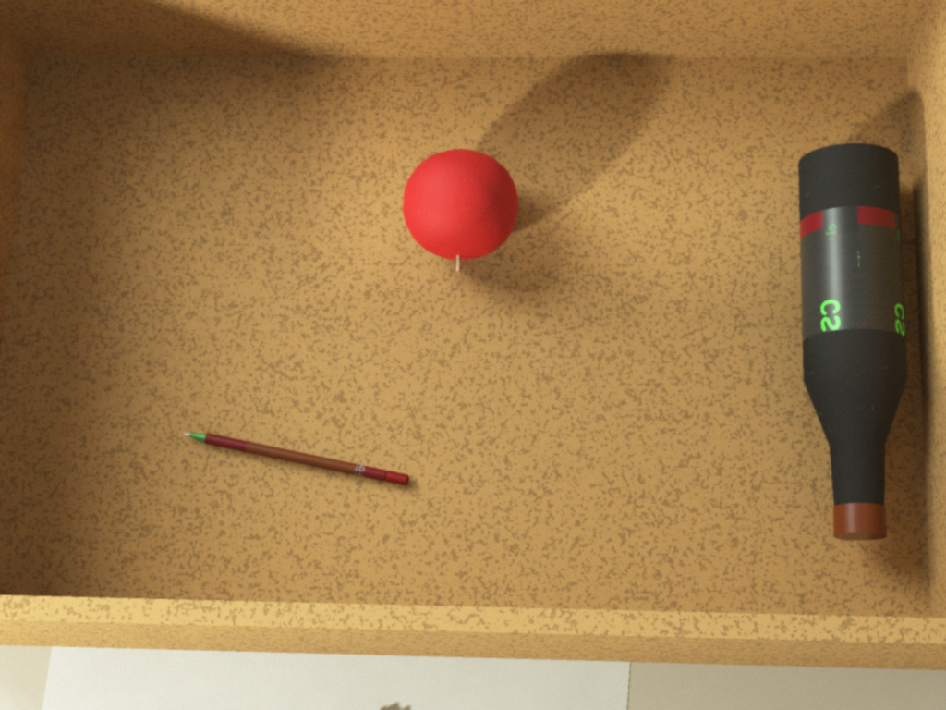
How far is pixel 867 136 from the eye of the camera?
1.009 m

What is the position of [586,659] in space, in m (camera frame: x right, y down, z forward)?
(0.066, 0.178, 0.929)

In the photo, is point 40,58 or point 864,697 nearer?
point 864,697

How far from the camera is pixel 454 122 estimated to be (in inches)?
40.57

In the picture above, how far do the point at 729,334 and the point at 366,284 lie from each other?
230 mm

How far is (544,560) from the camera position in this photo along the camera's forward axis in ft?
3.125

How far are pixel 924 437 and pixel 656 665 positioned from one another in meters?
0.212

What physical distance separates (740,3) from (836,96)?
10.4 cm

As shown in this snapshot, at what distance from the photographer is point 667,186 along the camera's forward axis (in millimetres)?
1009

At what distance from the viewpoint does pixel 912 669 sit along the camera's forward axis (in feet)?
3.034

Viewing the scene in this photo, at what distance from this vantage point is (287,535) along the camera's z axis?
3.172ft

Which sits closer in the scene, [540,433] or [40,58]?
[540,433]

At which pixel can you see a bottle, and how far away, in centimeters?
[853,320], 91.7 centimeters

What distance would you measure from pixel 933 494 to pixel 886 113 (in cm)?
25.0

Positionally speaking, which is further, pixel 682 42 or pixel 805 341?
pixel 682 42

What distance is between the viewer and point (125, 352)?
3.294 feet

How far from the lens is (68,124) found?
1048 mm

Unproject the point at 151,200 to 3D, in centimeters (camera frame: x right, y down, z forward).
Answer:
(-20.9, -10.1, 103.0)
